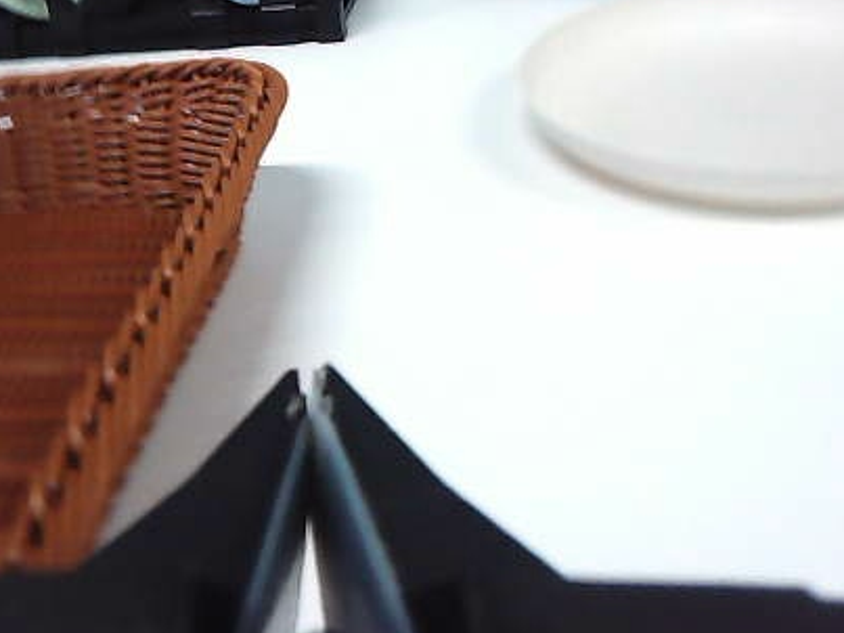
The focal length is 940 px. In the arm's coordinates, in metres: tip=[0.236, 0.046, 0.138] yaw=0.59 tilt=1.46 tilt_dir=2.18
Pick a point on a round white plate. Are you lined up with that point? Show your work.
Round white plate: pixel (757, 89)
Going straight down, the gripper lands: below the picture
Error right in the picture: about 0.190 m
Error up in the picture: about 0.314 m
Picture right, in the arm's axes = (cos(yaw), sin(yaw)) = (cos(0.59), sin(0.59)) = (0.831, 0.556)
Picture up, in the arm's axes = (-sin(yaw), cos(yaw)) = (-0.556, 0.831)
Move = error right * picture right + error up * picture up = 0.190 * (0.831, 0.556) + 0.314 * (-0.556, 0.831) = (-0.017, 0.367) m
New position = tip + move = (0.236, 0.046) + (-0.017, 0.367) = (0.219, 0.413) m
Length of the move = sqrt((-0.017)^2 + 0.367^2) = 0.367 m
Lined up (within 0.02 m)? 0.367 >= 0.02, so no
